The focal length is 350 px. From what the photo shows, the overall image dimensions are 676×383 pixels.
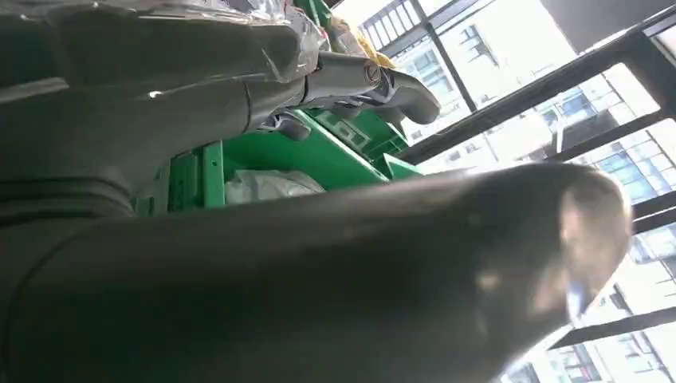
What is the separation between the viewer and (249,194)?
34.3 cm

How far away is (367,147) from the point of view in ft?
2.802

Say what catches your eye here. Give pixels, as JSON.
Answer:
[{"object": "green crate wall", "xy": [320, 152]}]
